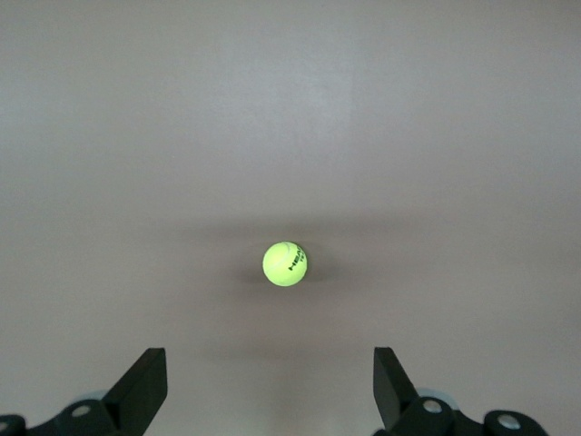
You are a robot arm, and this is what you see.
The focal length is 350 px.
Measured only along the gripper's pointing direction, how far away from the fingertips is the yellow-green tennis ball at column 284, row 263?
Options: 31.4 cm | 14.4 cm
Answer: 31.4 cm
